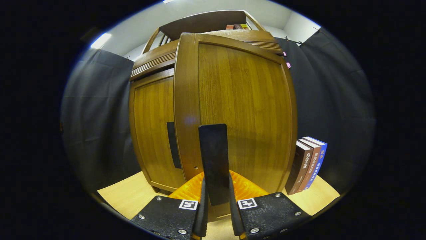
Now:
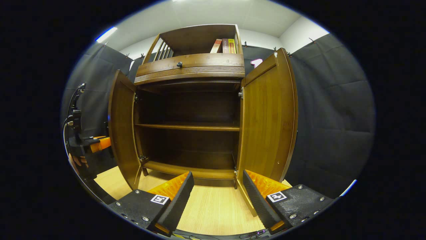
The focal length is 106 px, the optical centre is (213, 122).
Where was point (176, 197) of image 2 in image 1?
on the gripper
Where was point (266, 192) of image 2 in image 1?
on the gripper
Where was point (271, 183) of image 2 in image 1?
on the gripper
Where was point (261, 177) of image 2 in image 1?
on the gripper
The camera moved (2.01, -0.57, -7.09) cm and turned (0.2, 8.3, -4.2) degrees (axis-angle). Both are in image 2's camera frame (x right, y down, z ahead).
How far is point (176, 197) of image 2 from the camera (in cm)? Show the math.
Same point in image 1: it moves with the camera, so can't triangulate
Depth ≈ 7.1 cm
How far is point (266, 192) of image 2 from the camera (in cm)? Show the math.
Same point in image 1: it moves with the camera, so can't triangulate
Depth ≈ 7.2 cm
